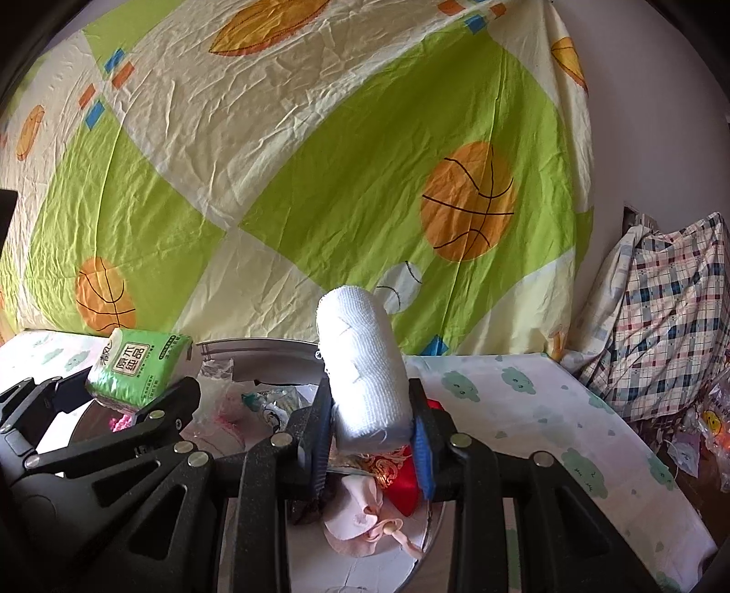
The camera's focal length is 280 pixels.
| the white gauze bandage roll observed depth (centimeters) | 11.3 |
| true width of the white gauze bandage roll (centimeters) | 3.1 |
